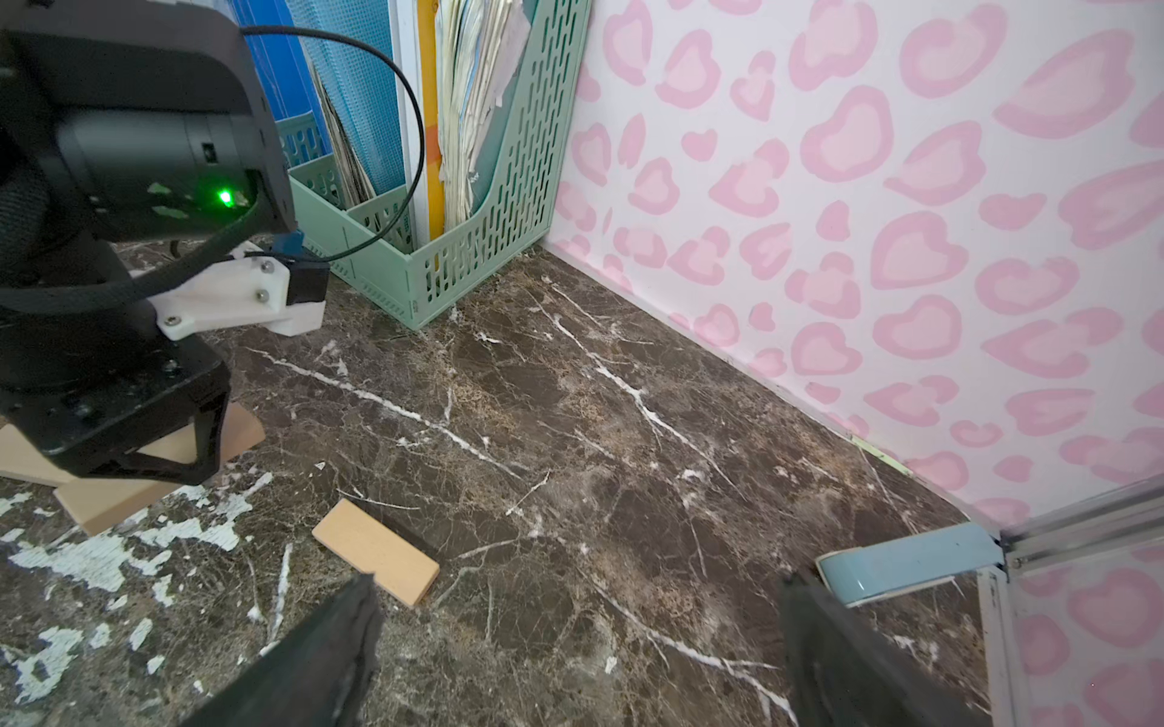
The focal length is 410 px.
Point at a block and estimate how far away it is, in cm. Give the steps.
Location: (349, 531)
Opposite edges: (326, 515), (427, 588)
Apparent span = √((427 - 326)² + (588 - 515)²) = 125 px
Physical span ≈ 9.1 cm
Distance from the camera = focal length · physical span / apparent span = 410 · 9.1 / 125 = 29.8 cm
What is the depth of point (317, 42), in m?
0.321
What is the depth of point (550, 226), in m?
0.586
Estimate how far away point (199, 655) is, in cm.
25.1
